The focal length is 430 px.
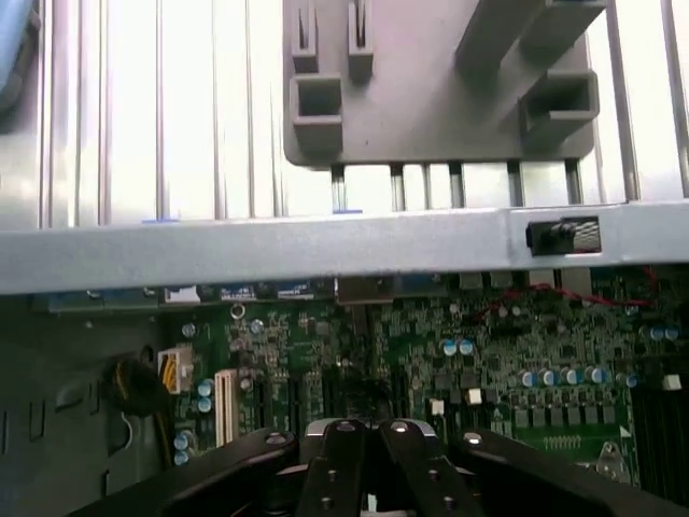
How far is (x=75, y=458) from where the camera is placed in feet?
0.571

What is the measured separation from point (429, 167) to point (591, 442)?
197 mm

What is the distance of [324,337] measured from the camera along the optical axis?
25.6 cm

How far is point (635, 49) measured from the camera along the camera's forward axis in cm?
29.6

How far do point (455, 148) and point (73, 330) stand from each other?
0.790 feet

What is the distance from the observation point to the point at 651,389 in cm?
24.8

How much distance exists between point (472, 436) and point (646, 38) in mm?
333

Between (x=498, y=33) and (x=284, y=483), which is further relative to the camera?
(x=498, y=33)

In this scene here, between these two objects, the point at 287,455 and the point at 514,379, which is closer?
the point at 287,455

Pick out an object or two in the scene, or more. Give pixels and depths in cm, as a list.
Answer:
- case wall (431, 98): 28.6 cm

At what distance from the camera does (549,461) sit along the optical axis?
9.2 cm

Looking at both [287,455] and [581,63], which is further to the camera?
[581,63]

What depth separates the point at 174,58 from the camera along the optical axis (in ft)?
0.956

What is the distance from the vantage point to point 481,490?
0.097 m

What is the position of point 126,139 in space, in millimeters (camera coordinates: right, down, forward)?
(-147, -84, 285)

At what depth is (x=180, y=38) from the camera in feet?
0.961

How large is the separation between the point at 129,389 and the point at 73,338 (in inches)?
1.42

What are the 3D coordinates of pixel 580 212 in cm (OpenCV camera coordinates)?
(6.3, -1.4, 11.2)
